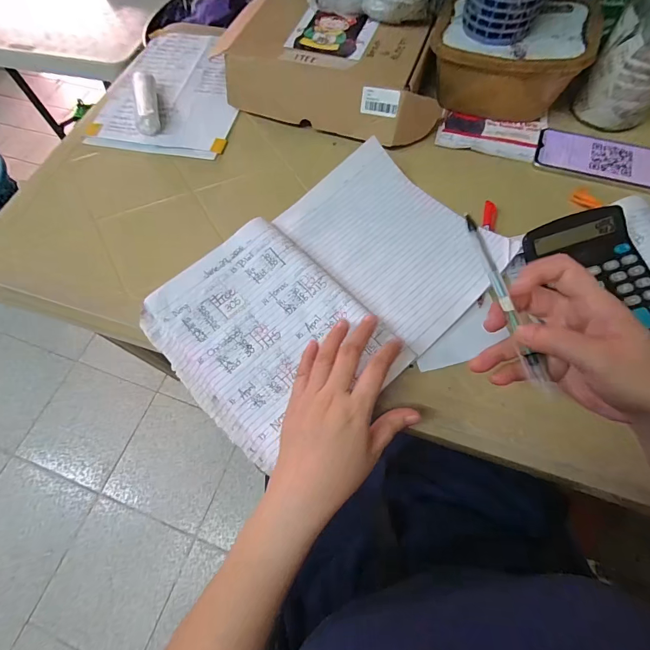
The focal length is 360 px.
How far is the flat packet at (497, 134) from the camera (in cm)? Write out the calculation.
Edge pixels: (435, 135), (539, 140)
Actual span ≈ 14.7 cm
Span in the image = sqrt((539 - 435)^2 + (140 - 135)^2) = 104 px
Depth = focal length * actual span / span in the image = 360 * 14.7 / 104 = 50.9 cm
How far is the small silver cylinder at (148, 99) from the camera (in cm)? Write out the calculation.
Edge pixels: (142, 72), (149, 136)
Actual span ≈ 9.8 cm
Span in the image = sqrt((149 - 142)^2 + (136 - 72)^2) = 64 px
Depth = focal length * actual span / span in the image = 360 * 9.8 / 64 = 55.1 cm
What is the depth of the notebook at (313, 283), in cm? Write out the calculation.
Edge pixels: (192, 396), (448, 207)
Actual span ≈ 36.4 cm
Span in the image = sqrt((448 - 192)^2 + (396 - 207)^2) = 318 px
Depth = focal length * actual span / span in the image = 360 * 36.4 / 318 = 41.2 cm
